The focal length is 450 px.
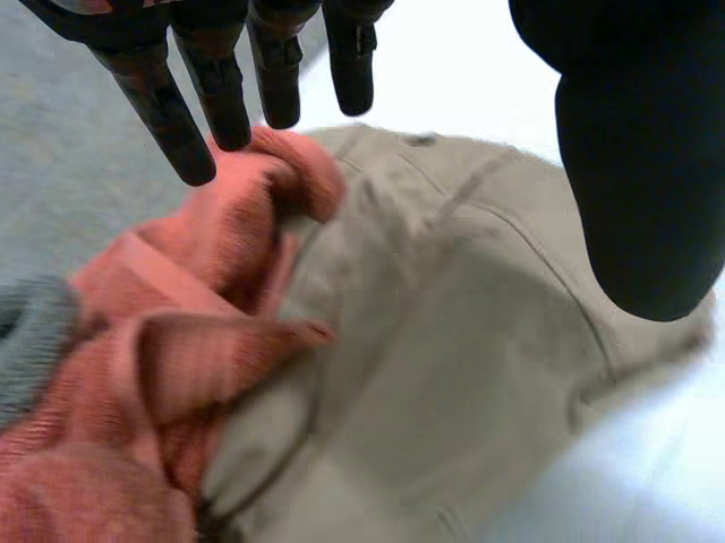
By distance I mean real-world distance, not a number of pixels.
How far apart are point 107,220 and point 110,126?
0.105 m

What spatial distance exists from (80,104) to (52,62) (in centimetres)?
4.2

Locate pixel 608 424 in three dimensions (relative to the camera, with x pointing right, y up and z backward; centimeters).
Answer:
(11.2, -6.9, -20.2)

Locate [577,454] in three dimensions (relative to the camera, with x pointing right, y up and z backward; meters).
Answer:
(0.097, -0.081, -0.200)

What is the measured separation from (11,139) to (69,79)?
0.272 ft

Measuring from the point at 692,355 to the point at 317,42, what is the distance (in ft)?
1.867

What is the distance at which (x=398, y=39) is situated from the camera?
0.490 meters

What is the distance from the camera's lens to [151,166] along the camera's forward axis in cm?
52.0

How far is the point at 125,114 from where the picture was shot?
19.29 inches

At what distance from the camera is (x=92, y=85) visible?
46.4cm

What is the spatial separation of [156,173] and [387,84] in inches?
11.49

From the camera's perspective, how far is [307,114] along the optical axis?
1.628 ft

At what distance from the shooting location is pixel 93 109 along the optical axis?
471 millimetres

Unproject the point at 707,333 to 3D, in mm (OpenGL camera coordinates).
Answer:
(164, -28, -210)

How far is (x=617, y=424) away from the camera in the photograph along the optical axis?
20.1 centimetres

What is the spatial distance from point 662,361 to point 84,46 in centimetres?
56.3

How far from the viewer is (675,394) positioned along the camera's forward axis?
20.0 cm

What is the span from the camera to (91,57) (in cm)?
45.7
